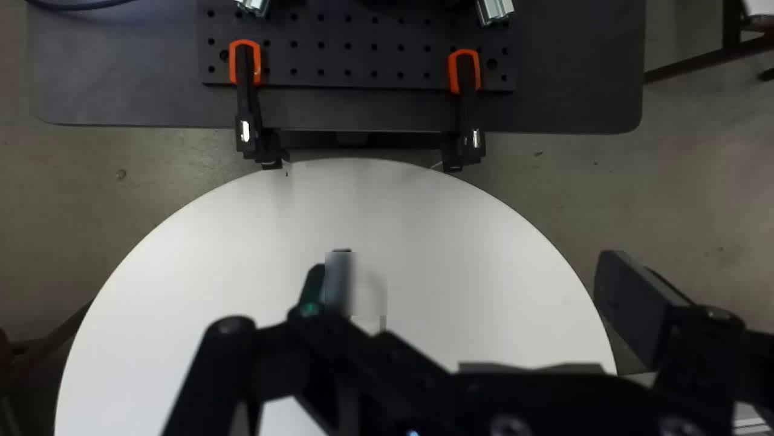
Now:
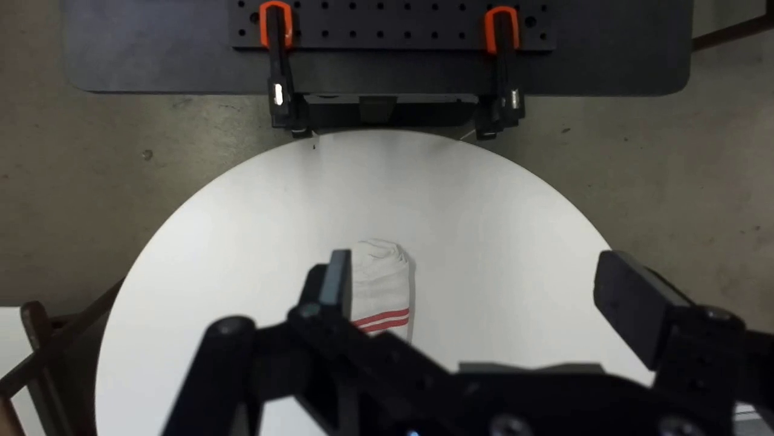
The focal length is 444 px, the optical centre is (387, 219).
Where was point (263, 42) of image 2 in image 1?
[232, 79]
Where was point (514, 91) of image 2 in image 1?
[475, 130]
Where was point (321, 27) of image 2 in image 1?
[290, 65]
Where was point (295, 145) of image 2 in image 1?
[268, 172]
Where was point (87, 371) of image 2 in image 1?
[51, 398]
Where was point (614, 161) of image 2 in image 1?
[584, 184]
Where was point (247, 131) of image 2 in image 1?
[223, 151]
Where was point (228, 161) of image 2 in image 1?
[204, 181]
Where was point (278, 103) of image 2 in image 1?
[245, 140]
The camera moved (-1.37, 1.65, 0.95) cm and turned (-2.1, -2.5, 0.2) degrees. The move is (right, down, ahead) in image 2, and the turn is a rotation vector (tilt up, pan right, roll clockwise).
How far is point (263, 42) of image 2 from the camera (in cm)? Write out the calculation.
In image 1: (232, 79)
Lens distortion: small
With the camera's turn undone = (232, 79) rotated by (2.1, 2.5, -0.2) degrees = (251, 64)
Disparity in y = 64 - 42 = 22 px
Pixels from centre = 64 - 219 = -155 px
Depth = (focal length * move down - pixels from centre * move ahead) / disparity = (444 * 1.65 - (-155) * 0.95) / 22 = (732.6 - (-147.25)) / 22 = 879.85 / 22 = 40.0 cm
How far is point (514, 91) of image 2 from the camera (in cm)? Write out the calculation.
In image 1: (475, 130)
Lens distortion: small
With the camera's turn undone = (475, 130) rotated by (2.1, 2.5, -0.2) degrees = (496, 112)
Disparity in y = 112 - 91 = 21 px
Pixels from centre = 112 - 219 = -107 px
Depth = (focal length * move down - pixels from centre * move ahead) / disparity = (444 * 1.65 - (-107) * 0.95) / 21 = (732.6 - (-101.65)) / 21 = 834.25 / 21 = 39.7 cm
